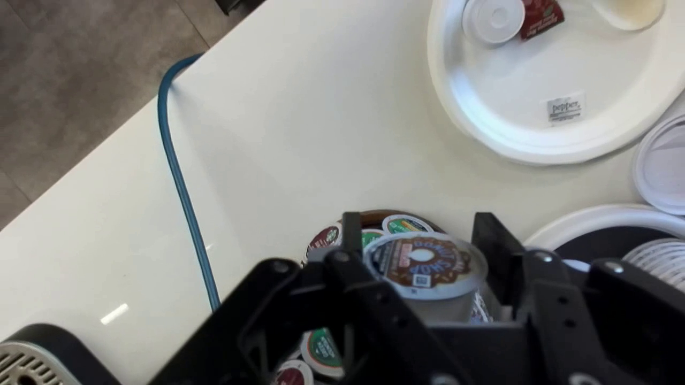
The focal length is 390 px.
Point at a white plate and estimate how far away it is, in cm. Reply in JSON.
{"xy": [514, 85], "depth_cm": 36.3}
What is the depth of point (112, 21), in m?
1.282
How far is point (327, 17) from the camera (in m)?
0.372
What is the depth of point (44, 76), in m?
1.361
